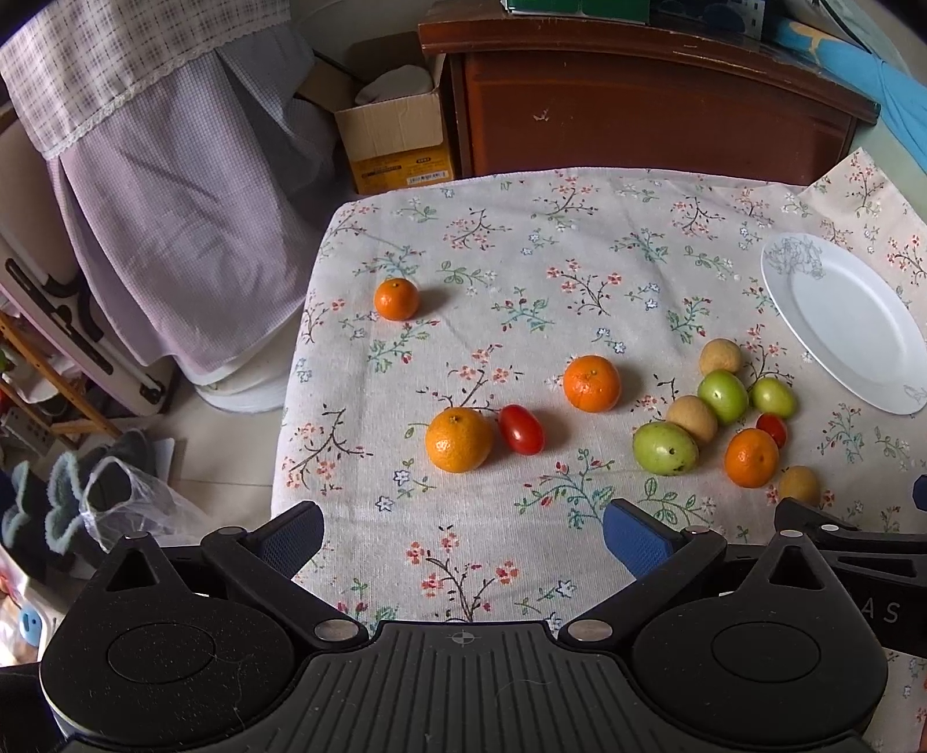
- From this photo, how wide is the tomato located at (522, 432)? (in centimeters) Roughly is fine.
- 2 centimeters
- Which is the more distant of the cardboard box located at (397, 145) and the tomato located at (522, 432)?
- Probably the cardboard box.
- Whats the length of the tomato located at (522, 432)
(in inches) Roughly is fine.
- Best guess, 1 inch.
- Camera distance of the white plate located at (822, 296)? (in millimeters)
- About 274 millimeters from the camera.
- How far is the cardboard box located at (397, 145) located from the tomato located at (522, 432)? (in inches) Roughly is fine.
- Roughly 16 inches.
